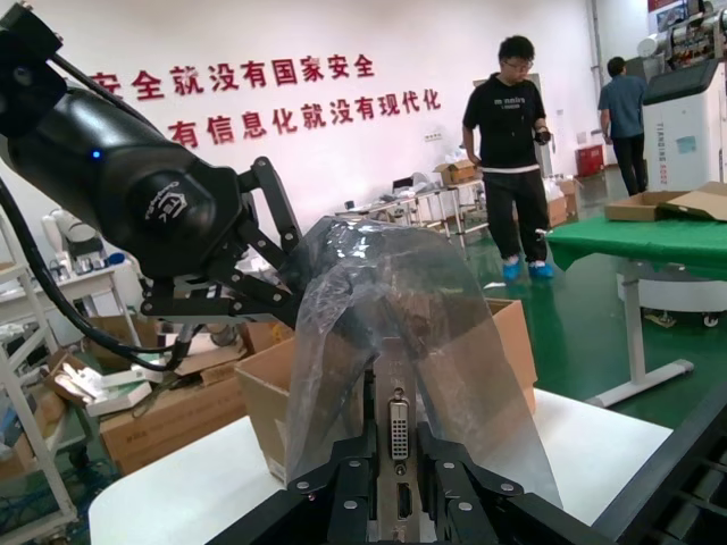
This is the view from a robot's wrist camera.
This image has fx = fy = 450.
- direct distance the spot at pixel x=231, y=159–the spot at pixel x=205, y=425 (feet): 13.2
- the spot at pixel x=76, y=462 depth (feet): 7.3
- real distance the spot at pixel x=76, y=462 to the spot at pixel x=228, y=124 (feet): 13.0
